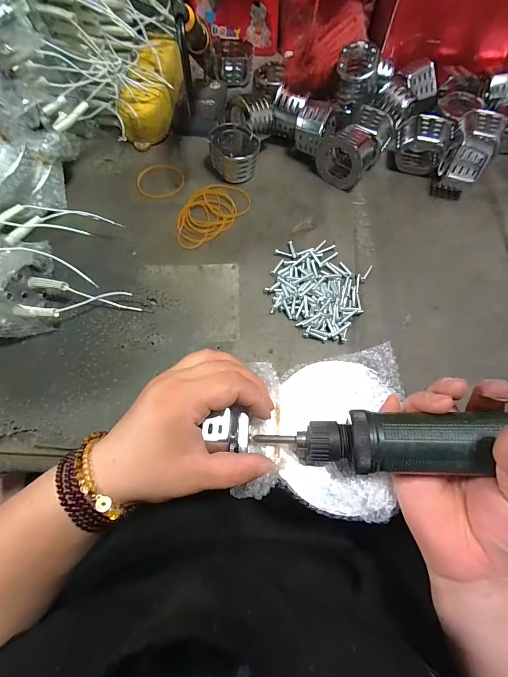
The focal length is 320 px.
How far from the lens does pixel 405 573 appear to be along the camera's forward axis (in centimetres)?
26.8

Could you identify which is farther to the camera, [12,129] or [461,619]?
[12,129]

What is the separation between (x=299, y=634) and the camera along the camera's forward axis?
0.16m

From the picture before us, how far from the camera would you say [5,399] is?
27.9 cm

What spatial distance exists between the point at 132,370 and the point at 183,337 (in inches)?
2.16

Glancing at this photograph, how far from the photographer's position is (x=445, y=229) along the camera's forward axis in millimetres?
372

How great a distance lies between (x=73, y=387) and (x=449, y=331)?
361mm

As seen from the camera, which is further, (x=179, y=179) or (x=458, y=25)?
(x=458, y=25)

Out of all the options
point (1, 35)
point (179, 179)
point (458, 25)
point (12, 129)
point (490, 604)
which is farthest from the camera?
point (458, 25)

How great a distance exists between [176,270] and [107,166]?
0.611 ft

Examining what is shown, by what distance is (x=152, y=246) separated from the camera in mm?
352

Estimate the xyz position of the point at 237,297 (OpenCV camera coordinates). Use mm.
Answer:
(-16, -42, 323)

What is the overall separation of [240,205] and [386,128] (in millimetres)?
192

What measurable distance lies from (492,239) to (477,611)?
353mm

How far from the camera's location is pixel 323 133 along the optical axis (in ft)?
1.21

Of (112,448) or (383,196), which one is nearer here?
(112,448)

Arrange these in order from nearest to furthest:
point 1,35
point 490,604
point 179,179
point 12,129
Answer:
point 490,604 < point 1,35 < point 12,129 < point 179,179

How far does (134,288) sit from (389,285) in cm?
26.1

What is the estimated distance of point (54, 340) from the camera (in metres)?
0.30

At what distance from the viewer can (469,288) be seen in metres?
0.34

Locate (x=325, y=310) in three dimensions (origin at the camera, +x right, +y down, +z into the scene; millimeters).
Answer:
(69, -27, 309)

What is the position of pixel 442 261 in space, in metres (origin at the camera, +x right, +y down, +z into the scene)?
(0.207, -0.084, 0.351)

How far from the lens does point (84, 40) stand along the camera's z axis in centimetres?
33.6
